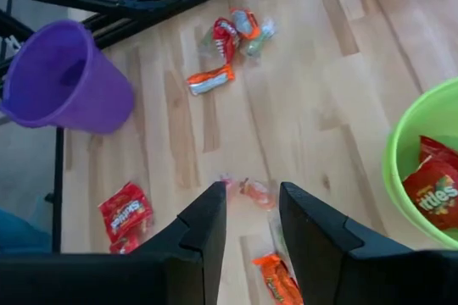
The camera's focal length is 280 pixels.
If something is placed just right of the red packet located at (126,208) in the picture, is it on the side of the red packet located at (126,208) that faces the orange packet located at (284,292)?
yes

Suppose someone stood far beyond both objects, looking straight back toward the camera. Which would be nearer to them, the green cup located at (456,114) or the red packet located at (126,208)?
the red packet

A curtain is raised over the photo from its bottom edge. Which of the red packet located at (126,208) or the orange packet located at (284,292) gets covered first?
the orange packet

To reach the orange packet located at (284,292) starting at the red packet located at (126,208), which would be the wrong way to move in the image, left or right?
left

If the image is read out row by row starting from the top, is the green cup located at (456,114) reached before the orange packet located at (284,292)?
yes

